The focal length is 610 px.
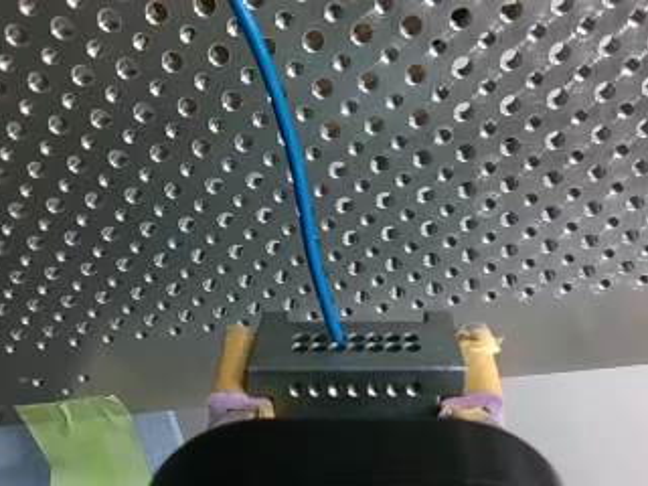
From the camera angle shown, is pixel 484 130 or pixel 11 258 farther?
pixel 11 258

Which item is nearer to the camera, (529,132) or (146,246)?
(529,132)

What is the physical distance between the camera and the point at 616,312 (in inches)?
13.12

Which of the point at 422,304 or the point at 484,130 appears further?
the point at 422,304

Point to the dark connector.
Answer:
(355, 375)

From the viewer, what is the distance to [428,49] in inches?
9.93

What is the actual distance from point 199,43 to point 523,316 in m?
0.220

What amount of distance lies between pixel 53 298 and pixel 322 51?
0.204 meters

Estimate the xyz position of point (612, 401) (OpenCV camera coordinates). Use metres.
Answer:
(0.188, 0.104, 0.389)

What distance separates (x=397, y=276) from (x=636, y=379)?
184 millimetres

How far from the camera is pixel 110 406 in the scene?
0.393 meters

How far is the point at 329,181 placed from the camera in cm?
29.1

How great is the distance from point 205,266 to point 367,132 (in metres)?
0.114

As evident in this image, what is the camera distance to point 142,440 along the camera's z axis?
0.427 m

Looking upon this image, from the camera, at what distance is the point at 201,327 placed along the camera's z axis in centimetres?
35.0

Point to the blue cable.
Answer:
[300, 175]

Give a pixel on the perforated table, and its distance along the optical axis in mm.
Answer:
[576,152], 282 mm

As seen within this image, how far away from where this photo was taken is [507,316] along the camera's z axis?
338 mm

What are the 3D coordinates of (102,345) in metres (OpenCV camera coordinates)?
(-0.129, 0.060, 0.362)

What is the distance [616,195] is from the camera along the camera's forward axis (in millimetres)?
290
